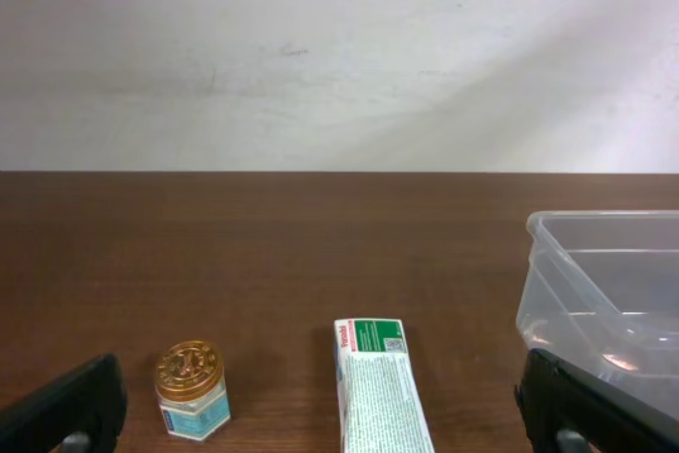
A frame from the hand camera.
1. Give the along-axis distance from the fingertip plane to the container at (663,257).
8.2 inches or so.
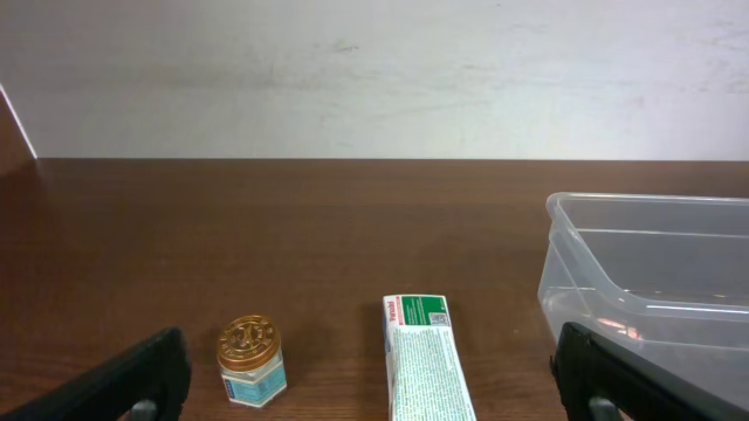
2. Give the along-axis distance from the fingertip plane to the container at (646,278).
8.3 inches or so.
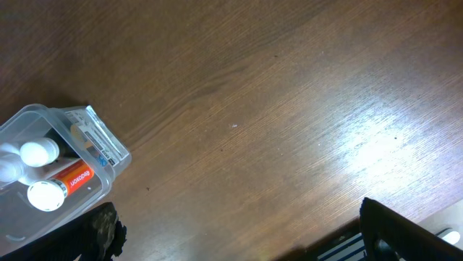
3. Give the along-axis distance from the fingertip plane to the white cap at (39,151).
5.8 inches or so.
